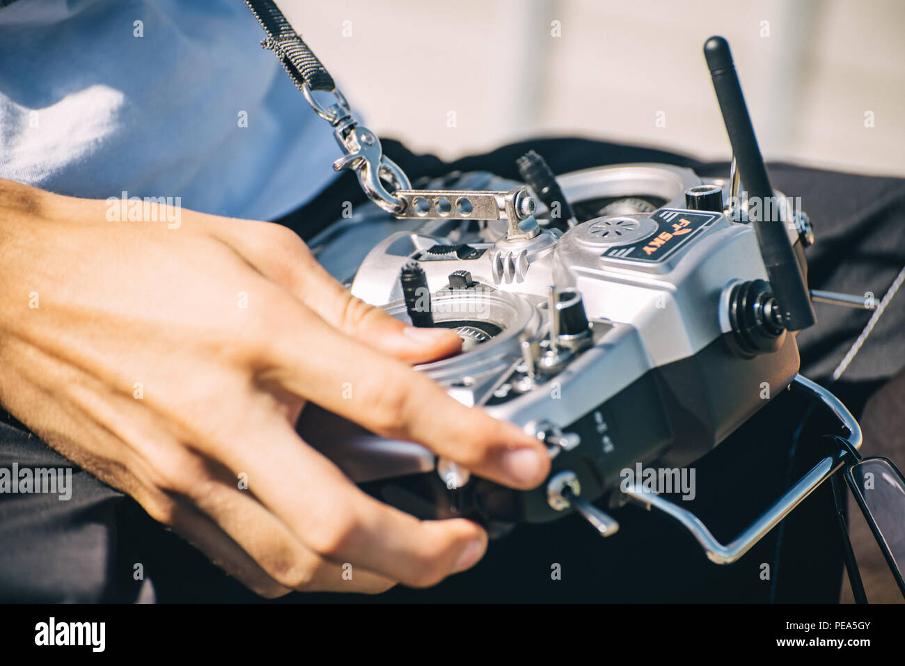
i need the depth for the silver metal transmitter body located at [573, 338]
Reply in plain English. It's roughly 28.2 cm from the lens.
